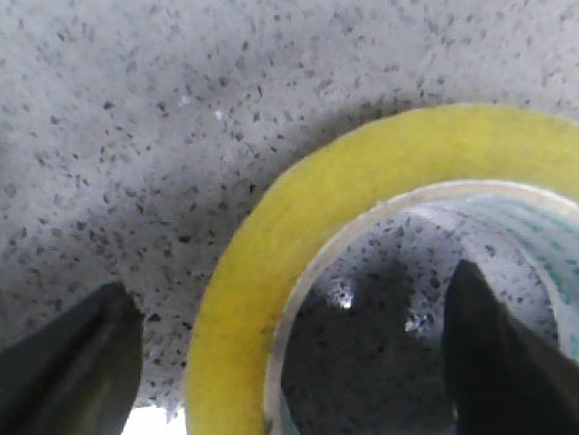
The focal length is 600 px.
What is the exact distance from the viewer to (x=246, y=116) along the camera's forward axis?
0.522 feet

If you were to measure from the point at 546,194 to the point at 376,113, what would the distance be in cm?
5.9

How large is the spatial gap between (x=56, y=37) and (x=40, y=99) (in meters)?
0.017

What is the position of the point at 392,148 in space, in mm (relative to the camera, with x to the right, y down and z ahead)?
(19, -13, 111)

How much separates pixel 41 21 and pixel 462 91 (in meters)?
0.112

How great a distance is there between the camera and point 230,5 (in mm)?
160

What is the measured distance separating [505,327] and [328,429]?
0.252ft

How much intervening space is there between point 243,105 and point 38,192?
5.7cm

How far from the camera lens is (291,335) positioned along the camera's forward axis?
0.158 meters

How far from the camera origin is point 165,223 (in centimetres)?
15.7

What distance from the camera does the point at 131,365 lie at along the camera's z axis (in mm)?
109

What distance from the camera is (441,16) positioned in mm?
162

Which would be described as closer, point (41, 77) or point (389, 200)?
point (389, 200)

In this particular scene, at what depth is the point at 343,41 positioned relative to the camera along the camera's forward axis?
0.161 metres

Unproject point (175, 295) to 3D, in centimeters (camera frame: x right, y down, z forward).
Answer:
(-2.9, 2.0, 15.7)

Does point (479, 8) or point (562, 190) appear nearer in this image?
point (562, 190)

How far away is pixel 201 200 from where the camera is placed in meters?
0.158

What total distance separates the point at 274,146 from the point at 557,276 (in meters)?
0.077

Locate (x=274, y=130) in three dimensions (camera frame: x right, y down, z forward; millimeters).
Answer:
(-4, -23, 159)

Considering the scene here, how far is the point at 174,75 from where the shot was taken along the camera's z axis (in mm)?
159
